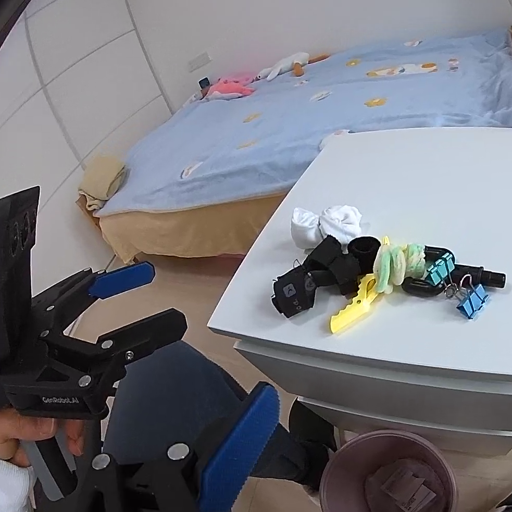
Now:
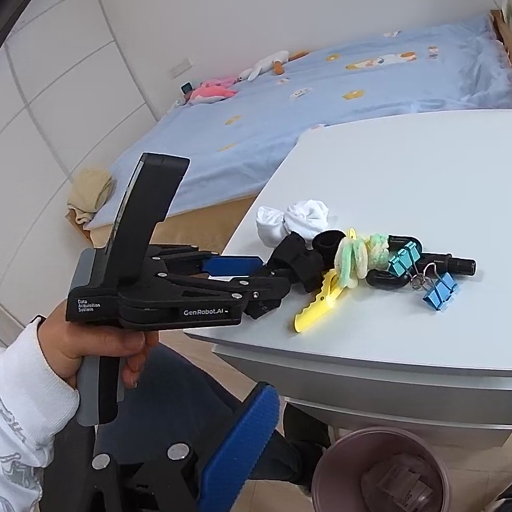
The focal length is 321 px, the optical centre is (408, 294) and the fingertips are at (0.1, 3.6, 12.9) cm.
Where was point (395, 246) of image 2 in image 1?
[431, 256]
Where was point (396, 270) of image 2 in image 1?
[433, 279]
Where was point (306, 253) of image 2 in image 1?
[342, 257]
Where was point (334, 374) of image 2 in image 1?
[361, 375]
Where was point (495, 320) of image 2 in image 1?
out of view
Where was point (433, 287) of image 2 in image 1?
[467, 297]
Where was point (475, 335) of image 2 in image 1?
[503, 343]
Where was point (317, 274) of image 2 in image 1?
[354, 278]
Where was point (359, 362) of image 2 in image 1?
[392, 364]
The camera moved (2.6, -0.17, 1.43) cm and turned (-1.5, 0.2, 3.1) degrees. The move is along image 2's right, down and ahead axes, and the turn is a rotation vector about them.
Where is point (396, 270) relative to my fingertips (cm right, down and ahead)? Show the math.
Match in image 1: (433, 279)
Lens distortion: small
Corrected for the turn = (433, 279) rotated by (1.5, -0.2, -3.1) degrees = (431, 269)
Parallax in x = 431 - 396 = 35 px
Pixels from centre = 431 - 408 = 23 px
Depth = (focal length × move right - pixels from centre × move ahead) / parallax = (321 × 2.6 - 23 × 1.43) / 35 = (834.6 - 32.89) / 35 = 801.71 / 35 = 22.9 cm
Right of the camera = (x - centre x) × depth / focal length = (396 - 408) × 22.9 / 321 = -0.9 cm
Down from the camera = (y - centre y) × depth / focal length = (270 - 294) × 22.9 / 321 = -1.7 cm
From the fingertips = (right, down, depth) - fingertips = (-0.9, -1.7, 22.9) - (0.1, 3.6, 12.9) = (-1.0, -5.3, 10.0) cm
Between the fingers? no
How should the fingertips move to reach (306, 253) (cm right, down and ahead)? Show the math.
Match in image 1: (342, 257)
Lens distortion: too large to triangulate
Depth ≈ 25.9 cm
Right of the camera ≈ -8.6 cm
Down from the camera ≈ -3.4 cm
From the fingertips = (right, down, depth) - fingertips = (-8.6, -3.4, 25.9) - (0.1, 3.6, 12.9) = (-8.7, -7.0, 13.0) cm
Between the fingers? no
